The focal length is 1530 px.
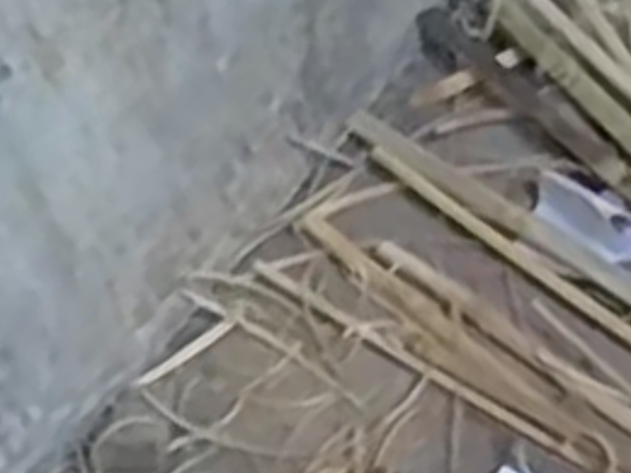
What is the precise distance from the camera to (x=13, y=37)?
33.23 inches

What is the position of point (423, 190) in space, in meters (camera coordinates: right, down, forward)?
(0.079, -0.033, 1.112)

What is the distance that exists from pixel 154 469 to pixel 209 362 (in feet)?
0.298

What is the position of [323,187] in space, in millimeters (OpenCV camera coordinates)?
(7, -35, 1124)

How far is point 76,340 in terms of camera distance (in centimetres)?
98.4

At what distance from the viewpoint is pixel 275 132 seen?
1078 mm

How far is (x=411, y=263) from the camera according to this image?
1.072 m

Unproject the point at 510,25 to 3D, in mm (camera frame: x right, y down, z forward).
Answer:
(149, -160, 1162)

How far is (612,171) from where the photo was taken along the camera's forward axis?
1.061m

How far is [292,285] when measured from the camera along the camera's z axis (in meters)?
1.075

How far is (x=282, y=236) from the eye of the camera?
110.8 cm

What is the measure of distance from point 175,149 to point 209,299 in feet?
0.403

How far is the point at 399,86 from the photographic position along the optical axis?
3.874ft

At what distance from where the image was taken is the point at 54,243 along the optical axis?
0.930 metres

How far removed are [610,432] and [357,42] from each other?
35.6 cm
